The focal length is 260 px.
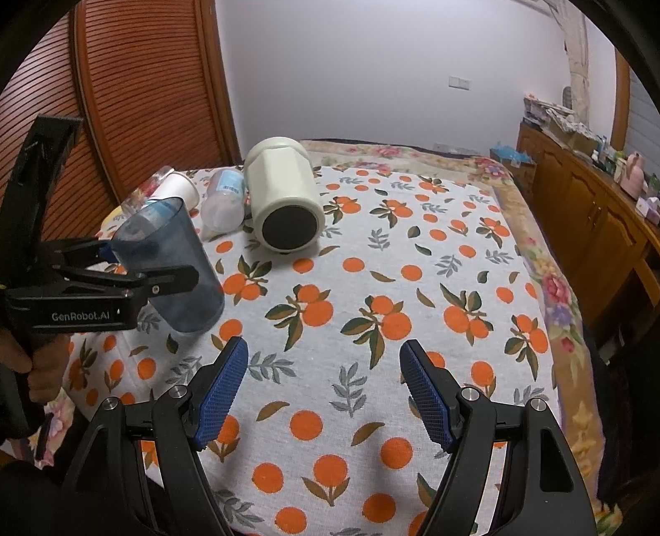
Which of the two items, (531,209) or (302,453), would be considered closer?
(302,453)

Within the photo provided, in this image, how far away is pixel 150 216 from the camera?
0.157 m

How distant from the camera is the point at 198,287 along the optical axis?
17.6 centimetres

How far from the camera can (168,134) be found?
2.736ft

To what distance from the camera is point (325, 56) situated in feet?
5.010

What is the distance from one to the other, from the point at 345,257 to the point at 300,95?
2153 mm

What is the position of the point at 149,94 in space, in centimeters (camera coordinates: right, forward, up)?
(-71.6, 65.2, 70.8)

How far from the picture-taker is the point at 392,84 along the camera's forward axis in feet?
5.214

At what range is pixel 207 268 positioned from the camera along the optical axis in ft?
0.607

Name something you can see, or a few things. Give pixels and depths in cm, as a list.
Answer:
- cream jar (285,198): 21.5 cm
- orange-print tablecloth (372,289): 22.4 cm

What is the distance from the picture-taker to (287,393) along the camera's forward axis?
0.523 feet

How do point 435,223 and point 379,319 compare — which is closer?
point 379,319

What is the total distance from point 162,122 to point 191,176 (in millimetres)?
671

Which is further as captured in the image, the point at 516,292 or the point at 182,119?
the point at 182,119

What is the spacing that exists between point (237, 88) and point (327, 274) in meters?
2.459

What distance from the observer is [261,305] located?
0.712ft

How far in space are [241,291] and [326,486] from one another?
17.9cm

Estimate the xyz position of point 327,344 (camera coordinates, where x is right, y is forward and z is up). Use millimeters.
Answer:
(-2, 187, -58)
